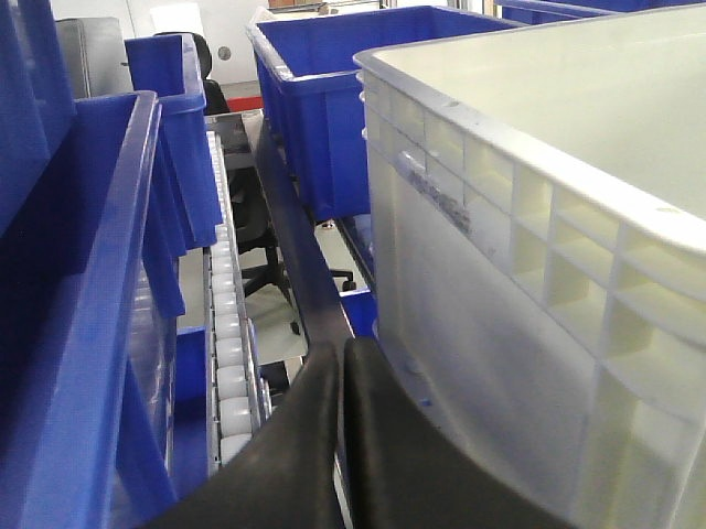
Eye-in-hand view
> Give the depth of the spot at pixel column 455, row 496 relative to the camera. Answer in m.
0.064m
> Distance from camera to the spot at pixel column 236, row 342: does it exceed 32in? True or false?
false
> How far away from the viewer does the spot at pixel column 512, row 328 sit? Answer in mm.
233mm
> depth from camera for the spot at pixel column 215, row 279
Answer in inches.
22.1in
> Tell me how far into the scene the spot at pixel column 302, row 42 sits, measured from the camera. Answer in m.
0.933m
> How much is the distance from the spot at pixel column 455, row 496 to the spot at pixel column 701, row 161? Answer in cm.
48.8cm
